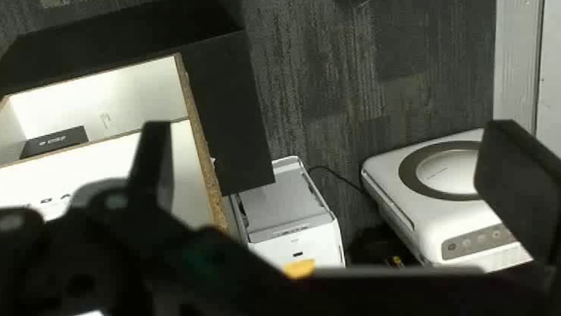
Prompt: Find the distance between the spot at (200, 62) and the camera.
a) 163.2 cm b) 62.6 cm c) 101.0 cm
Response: c) 101.0 cm

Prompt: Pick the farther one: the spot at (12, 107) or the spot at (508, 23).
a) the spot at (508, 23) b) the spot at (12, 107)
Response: a) the spot at (508, 23)

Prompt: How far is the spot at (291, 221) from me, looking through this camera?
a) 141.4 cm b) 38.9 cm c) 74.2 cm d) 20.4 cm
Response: a) 141.4 cm

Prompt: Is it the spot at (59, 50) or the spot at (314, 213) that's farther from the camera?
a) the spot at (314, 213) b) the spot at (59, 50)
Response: a) the spot at (314, 213)

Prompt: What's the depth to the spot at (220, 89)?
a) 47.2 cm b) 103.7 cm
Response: b) 103.7 cm

